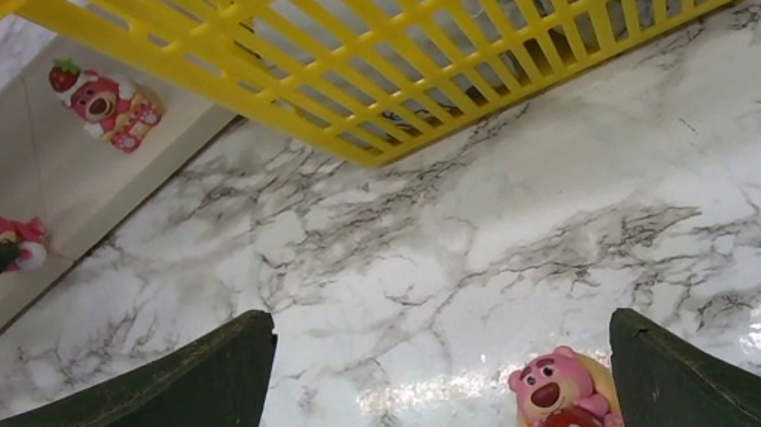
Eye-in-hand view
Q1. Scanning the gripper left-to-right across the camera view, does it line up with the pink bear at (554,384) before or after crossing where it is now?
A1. after

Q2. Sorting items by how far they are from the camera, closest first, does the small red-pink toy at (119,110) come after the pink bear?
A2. yes

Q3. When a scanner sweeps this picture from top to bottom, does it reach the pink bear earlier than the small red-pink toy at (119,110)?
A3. no

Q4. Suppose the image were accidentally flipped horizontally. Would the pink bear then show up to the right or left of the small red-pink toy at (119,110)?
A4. left

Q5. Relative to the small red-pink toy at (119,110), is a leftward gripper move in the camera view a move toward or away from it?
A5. toward

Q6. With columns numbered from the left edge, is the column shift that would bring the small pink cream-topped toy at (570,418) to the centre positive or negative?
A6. negative

